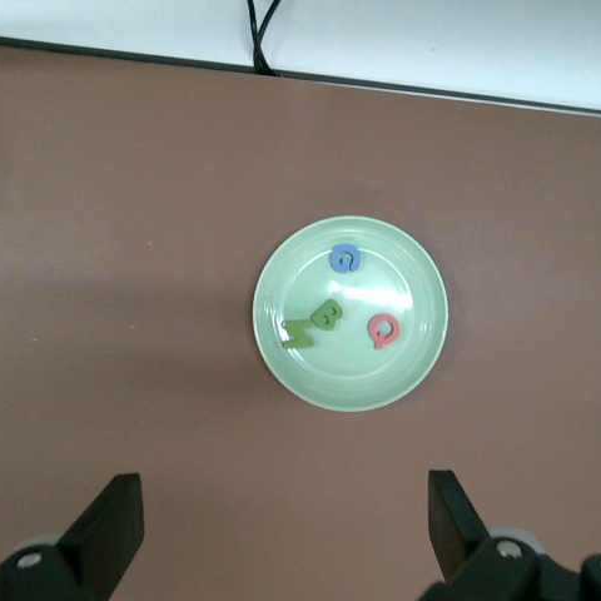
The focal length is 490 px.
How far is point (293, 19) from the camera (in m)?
0.516
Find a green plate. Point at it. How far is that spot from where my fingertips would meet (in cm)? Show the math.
Where the fingertips would meet: at (285, 479), depth ≈ 16.4 cm
Green plate: at (352, 318), depth ≈ 50.9 cm
Ahead = object depth - fingertip depth = 50.9 - 16.4 = 34.5 cm
Right of the fingertips ≈ 4.8 cm
Down from the fingertips ≈ -4.3 cm
Total distance = √(ahead² + right² + down²) = √(34.5² + 4.8² + (-4.3)²) = 35.1 cm
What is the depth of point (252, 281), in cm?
51.8
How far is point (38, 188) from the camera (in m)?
0.522
